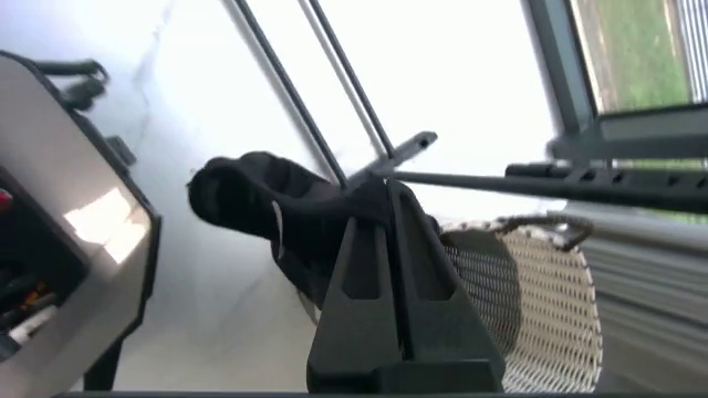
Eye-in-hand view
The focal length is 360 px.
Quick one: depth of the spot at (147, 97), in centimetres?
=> 70.7 centimetres
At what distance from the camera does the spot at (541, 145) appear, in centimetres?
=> 112.6 centimetres
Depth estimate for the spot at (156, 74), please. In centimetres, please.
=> 71.0 centimetres
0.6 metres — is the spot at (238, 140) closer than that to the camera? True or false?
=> false
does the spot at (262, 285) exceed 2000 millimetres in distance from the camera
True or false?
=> false
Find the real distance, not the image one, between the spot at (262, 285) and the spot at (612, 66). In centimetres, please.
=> 126.9 centimetres
